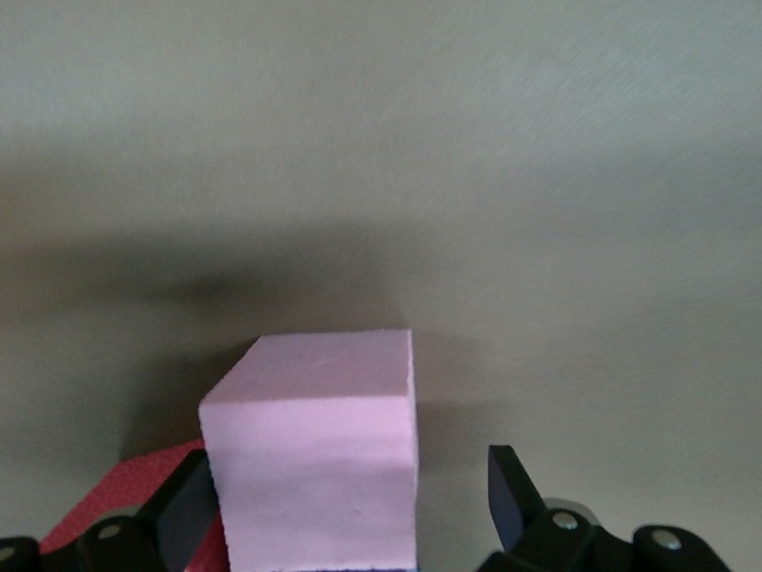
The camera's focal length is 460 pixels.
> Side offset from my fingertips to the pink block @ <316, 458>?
left by 8 mm
